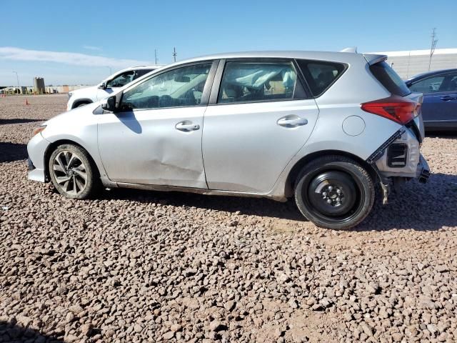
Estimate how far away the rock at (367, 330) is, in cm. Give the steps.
Endpoints: (363, 321), (371, 336)
Physical size ≈ 10.6 cm
Size in pixels = sqrt((371 - 363)^2 + (336 - 321)^2) = 17 px
Focal length ≈ 360 px
Distance = focal length * physical size / size in pixels = 360 * 10.6 / 17 = 224.5 cm
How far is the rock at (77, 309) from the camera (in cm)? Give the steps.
Endpoints: (70, 311), (81, 306)
Physical size ≈ 8.4 cm
Size in pixels = sqrt((81 - 70)^2 + (311 - 306)^2) = 12 px
Distance = focal length * physical size / size in pixels = 360 * 8.4 / 12 = 252.0 cm
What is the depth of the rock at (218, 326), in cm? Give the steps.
Endpoints: (209, 325), (226, 326)
Physical size ≈ 11.2 cm
Size in pixels = sqrt((226 - 209)^2 + (326 - 325)^2) = 17 px
Distance = focal length * physical size / size in pixels = 360 * 11.2 / 17 = 237.2 cm
